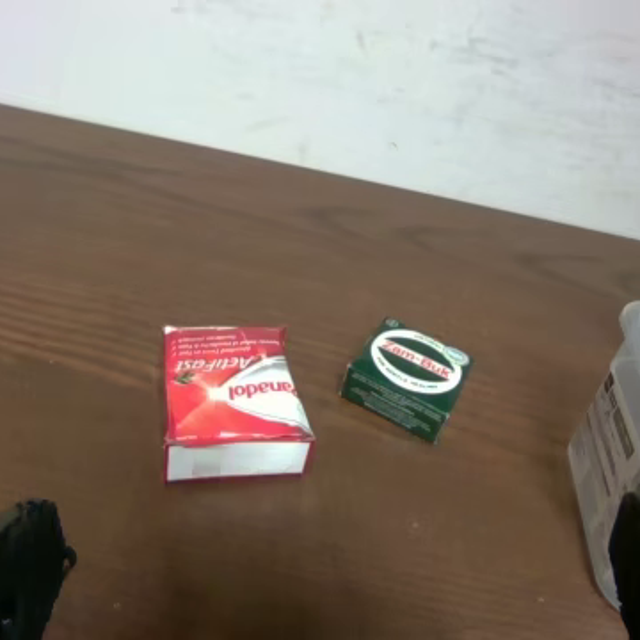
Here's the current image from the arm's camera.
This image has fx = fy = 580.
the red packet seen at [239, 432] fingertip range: 17.7 cm.
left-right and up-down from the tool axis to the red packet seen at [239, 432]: Left: 3.9 cm, then down: 9.2 cm.
